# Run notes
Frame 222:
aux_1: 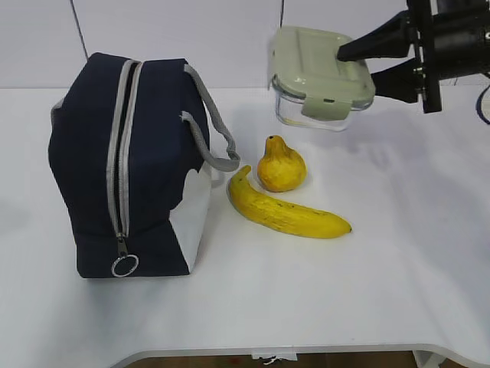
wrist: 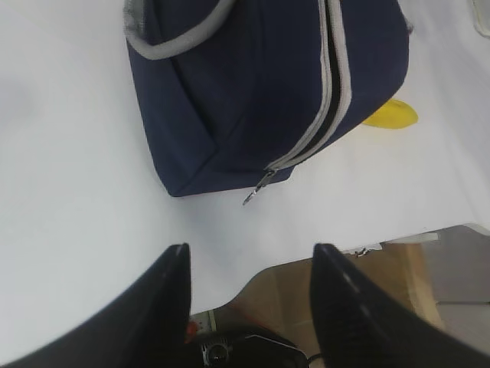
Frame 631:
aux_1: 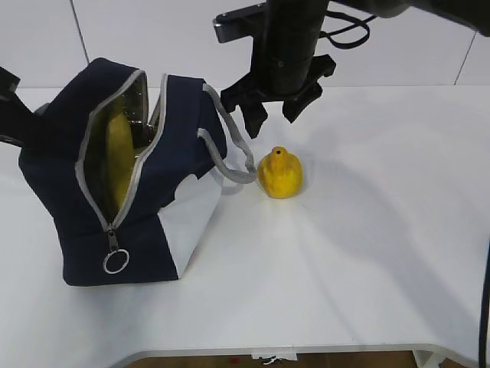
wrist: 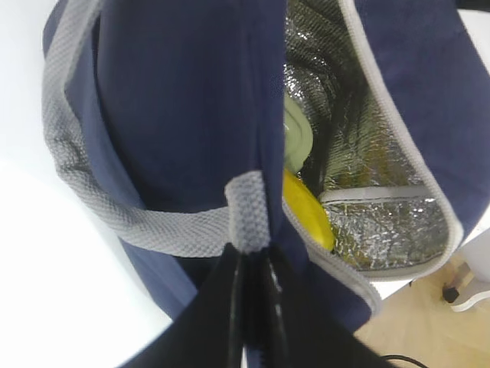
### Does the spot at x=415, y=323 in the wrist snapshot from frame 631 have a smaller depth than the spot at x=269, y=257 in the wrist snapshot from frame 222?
No.

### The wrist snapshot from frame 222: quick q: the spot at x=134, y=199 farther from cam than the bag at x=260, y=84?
Yes.

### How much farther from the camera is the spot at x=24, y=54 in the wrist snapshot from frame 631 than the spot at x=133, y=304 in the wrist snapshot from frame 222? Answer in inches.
7.5 inches.

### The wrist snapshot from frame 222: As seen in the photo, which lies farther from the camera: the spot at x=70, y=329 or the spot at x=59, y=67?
The spot at x=59, y=67.

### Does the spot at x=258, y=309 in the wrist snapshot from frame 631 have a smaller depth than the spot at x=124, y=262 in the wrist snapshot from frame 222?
Yes.

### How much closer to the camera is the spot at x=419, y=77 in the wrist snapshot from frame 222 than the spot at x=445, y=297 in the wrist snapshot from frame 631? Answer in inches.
30.3 inches.

